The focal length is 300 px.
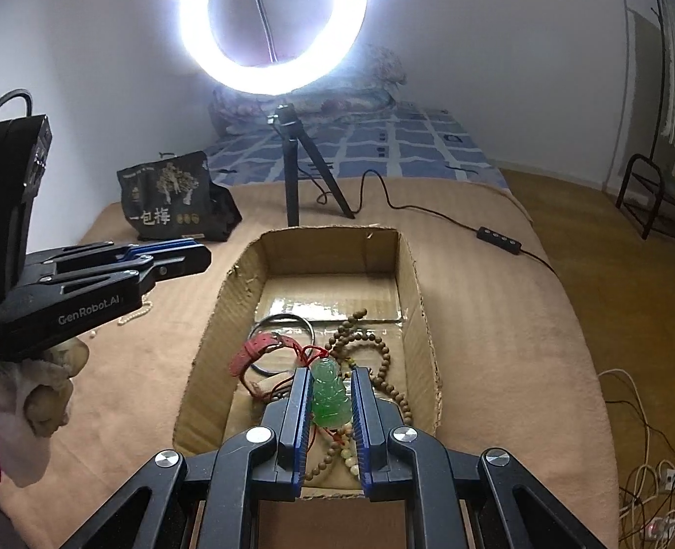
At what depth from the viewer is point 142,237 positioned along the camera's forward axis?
1.668 ft

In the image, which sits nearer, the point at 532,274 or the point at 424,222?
the point at 532,274

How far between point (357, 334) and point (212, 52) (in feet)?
1.35

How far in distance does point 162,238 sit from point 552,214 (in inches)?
57.47

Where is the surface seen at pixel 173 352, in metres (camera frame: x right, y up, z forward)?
(-0.182, -0.084, 0.293)

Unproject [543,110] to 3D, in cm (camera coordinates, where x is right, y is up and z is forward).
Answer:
(111.7, 91.9, 119.1)

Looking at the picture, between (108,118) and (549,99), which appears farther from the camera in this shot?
(549,99)

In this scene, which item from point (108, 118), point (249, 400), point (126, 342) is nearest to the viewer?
point (249, 400)

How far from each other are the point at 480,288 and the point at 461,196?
0.25 m

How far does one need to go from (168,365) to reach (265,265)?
0.16m

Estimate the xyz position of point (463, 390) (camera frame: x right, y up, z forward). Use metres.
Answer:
(0.112, -0.100, 0.238)

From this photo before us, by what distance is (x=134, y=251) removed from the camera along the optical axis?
0.16 m

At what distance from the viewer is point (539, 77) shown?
107.5 centimetres

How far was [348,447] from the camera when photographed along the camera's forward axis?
201 millimetres

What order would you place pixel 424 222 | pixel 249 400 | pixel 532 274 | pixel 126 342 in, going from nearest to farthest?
pixel 249 400, pixel 126 342, pixel 532 274, pixel 424 222

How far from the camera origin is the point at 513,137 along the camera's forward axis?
135.2cm

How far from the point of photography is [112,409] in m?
0.24

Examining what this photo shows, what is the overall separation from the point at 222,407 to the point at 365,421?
0.19 metres

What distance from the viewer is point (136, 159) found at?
0.74m

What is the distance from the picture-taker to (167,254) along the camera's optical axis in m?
0.16

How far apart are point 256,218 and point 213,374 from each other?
1.093 feet

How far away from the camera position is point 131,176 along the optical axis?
1.429 feet

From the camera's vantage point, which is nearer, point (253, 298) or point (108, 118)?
point (253, 298)
